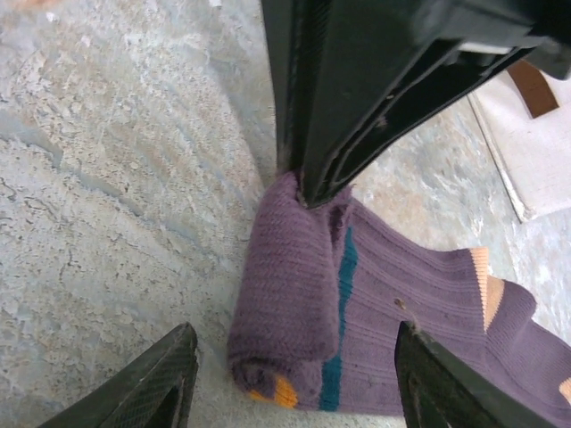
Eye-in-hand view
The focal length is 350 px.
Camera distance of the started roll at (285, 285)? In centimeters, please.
About 10.3cm
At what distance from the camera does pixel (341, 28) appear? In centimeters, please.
About 6.3cm
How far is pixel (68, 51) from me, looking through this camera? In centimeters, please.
About 11.0cm
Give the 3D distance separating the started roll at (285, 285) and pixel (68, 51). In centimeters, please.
About 10.1cm
